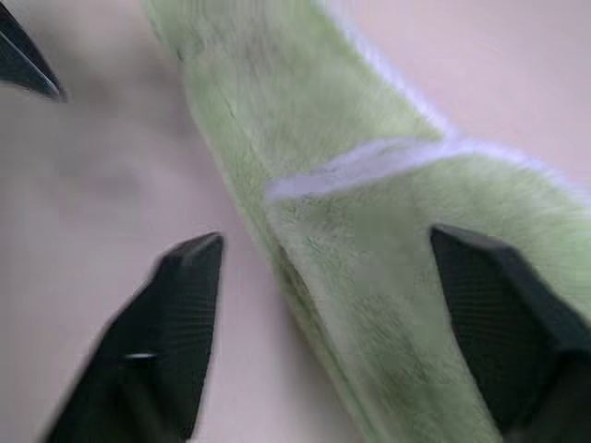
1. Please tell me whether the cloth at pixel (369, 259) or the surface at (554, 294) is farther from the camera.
The cloth at pixel (369, 259) is the farther one.
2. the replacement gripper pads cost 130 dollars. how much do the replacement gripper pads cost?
130 dollars
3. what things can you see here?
a green cloth with a pale edge, a plain light surface, dark gripper fingers, and a dark pointed shape at the upper left.
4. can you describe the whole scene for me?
a fuzzy green cloth with a pale border runs diagonally across a plain, light pinkish-grey surface. two dark gripper fingers reach in from the bottom, and a dark pointed shape pokes in at the upper left. the picture is fairly blurry.
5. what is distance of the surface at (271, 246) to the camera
0.158 meters.
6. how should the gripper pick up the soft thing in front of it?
pinch a raised fold or edge gently and lift slowly so the fabric doesn't slip out.
